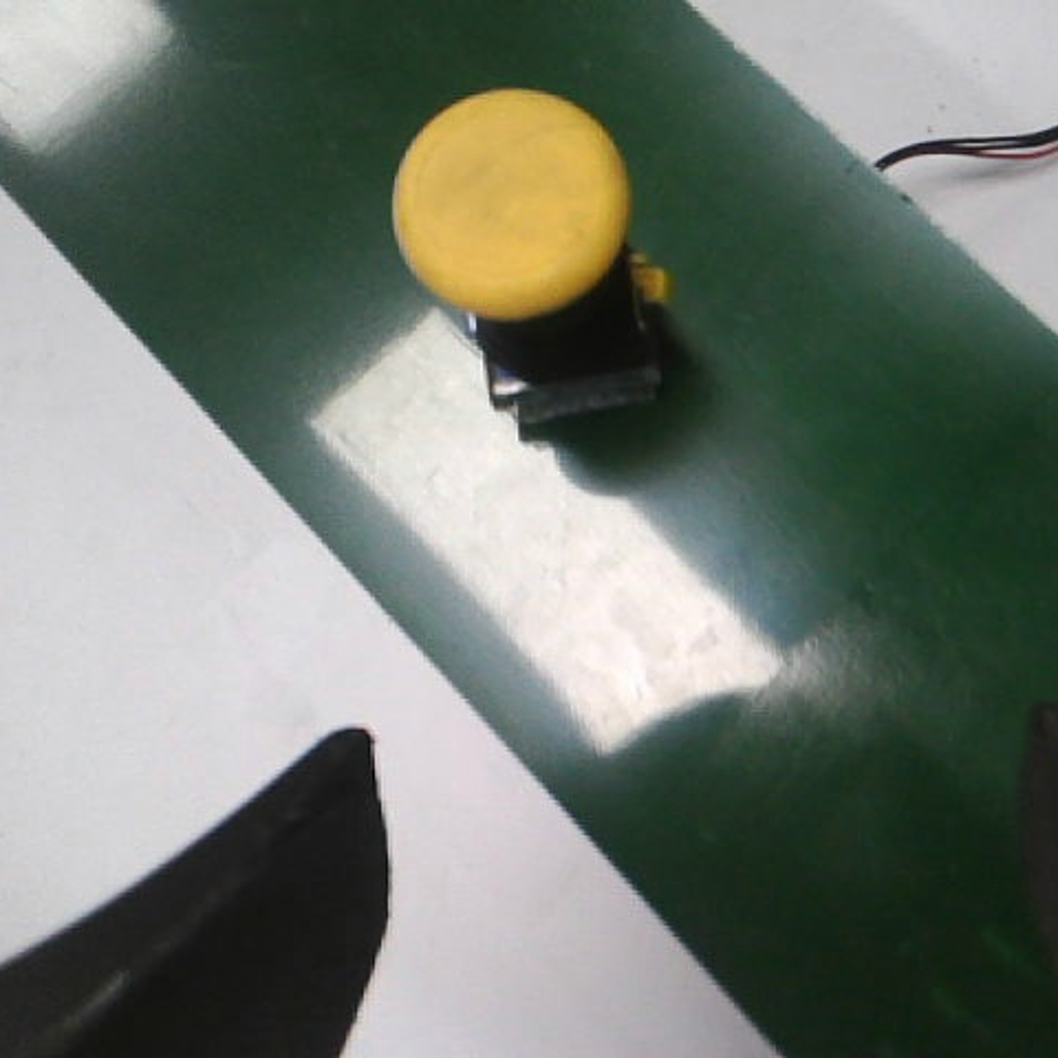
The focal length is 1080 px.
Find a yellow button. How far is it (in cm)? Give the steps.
Position in the image: (510, 186)
Endpoints: (395, 204), (629, 204)
Apparent size = 629 - 395 = 234 px
Real size ≈ 3.4 cm
Depth = focal length × real size / apparent size = 1080 × 3.4 / 234 = 15.7 cm
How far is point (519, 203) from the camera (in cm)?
15.9
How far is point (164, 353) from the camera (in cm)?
25.1
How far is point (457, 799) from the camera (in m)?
0.294
